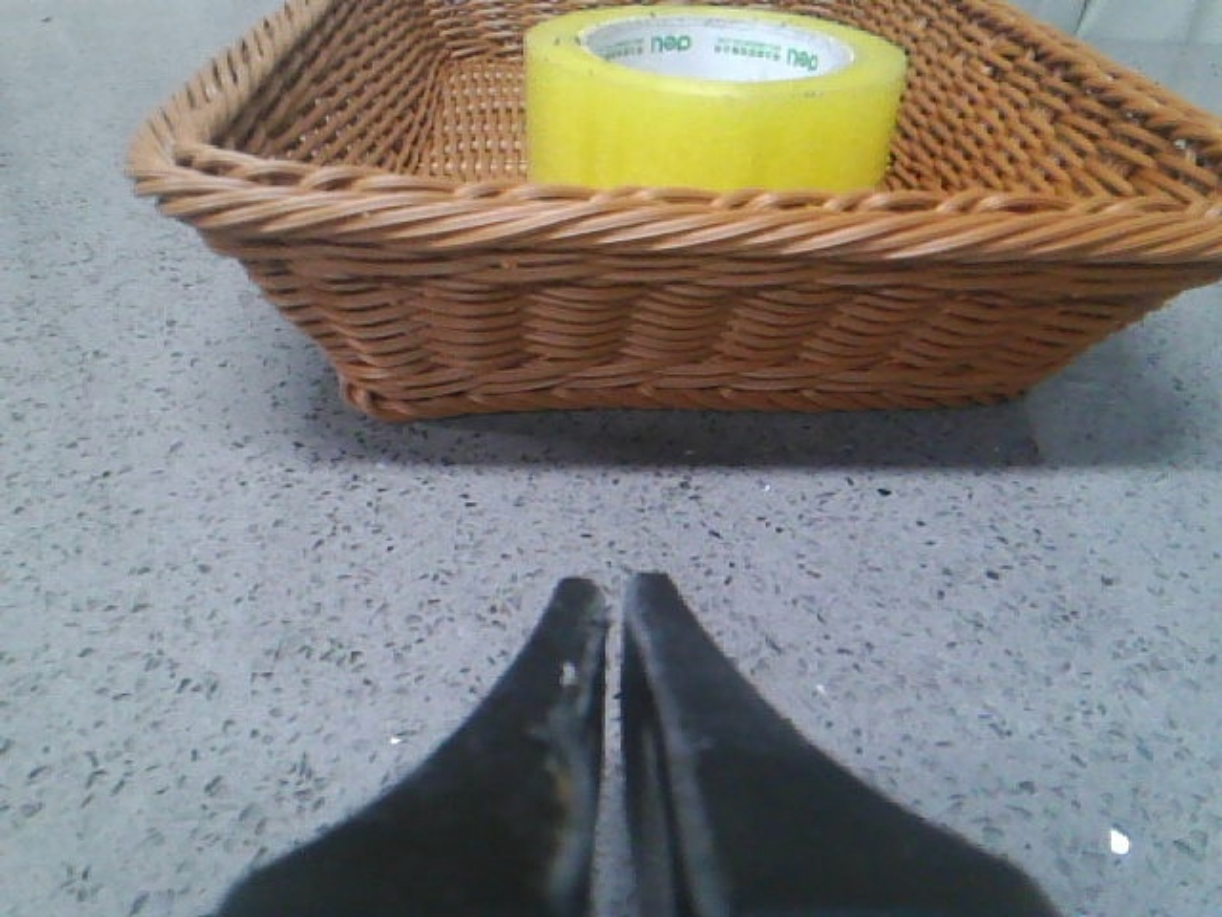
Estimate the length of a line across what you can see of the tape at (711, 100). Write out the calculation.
Real size ~ 10.3 cm
Edge pixels: (525, 95), (897, 101)
Size in the image = sqrt((897 - 525)**2 + (101 - 95)**2) = 372 px
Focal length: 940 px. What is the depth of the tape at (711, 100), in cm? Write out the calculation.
Depth = focal length * real size / size in the image = 940 * 10.3 / 372 = 26.0 cm
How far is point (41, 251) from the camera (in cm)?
29.6
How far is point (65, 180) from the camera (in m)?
0.34
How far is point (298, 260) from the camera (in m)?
0.18
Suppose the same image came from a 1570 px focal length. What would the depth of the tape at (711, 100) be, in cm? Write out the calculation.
Depth = focal length * real size / size in the image = 1570 * 10.3 / 372 = 43.5 cm
